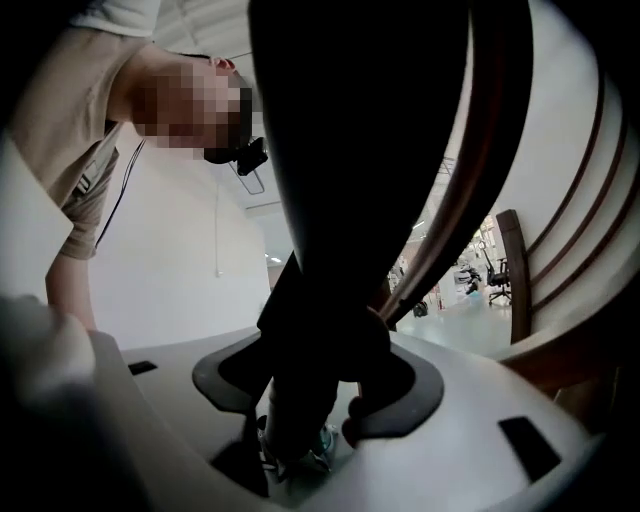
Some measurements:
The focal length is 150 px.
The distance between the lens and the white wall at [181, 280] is 1.0 m.
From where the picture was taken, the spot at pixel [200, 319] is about 1.1 m away.
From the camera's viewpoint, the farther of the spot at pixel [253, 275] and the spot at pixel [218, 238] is the spot at pixel [253, 275].
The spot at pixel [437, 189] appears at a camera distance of 2.7 m.
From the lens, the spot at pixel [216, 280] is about 1.5 m away.
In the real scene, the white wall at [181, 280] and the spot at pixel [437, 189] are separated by 4.5 m, point to point.
